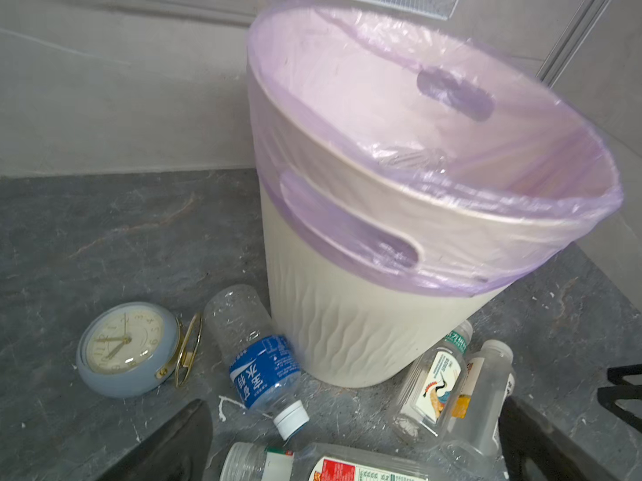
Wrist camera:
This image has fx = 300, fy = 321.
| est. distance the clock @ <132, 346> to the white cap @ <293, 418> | 6.9 inches |
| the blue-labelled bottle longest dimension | 6.3 inches |
